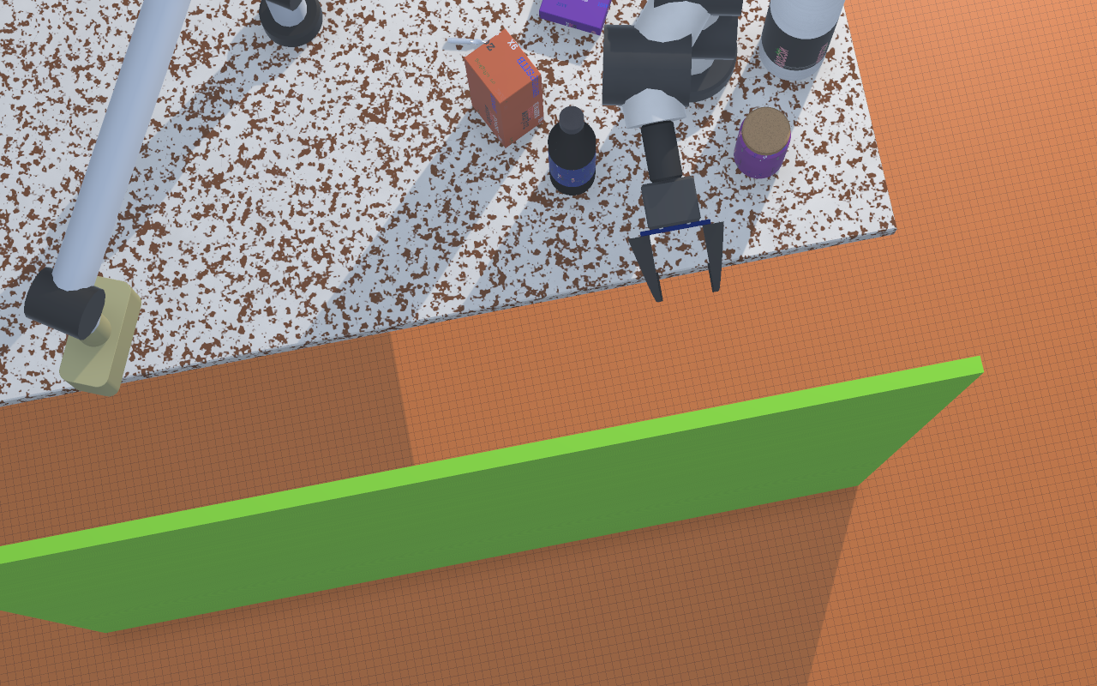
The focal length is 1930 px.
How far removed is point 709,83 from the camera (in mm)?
2501

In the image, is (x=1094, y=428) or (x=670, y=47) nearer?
(x=670, y=47)

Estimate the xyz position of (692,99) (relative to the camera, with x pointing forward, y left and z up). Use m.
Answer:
(2.515, -0.187, 0.318)

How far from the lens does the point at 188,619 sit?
3.208 m

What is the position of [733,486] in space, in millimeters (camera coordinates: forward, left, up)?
(2883, -276, -215)

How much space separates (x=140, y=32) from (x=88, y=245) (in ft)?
0.787

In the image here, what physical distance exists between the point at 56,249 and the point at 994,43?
172.1 cm

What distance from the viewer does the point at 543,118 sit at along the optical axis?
2.522m

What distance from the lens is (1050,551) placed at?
320.7 cm

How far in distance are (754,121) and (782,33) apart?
0.114 m

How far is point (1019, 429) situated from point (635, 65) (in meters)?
1.268

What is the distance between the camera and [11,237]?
8.241 feet

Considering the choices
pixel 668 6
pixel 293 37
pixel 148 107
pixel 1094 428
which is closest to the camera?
pixel 148 107

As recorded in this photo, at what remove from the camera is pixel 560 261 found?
2.493 metres

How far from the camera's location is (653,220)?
234.0 cm

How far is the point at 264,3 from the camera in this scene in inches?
99.74
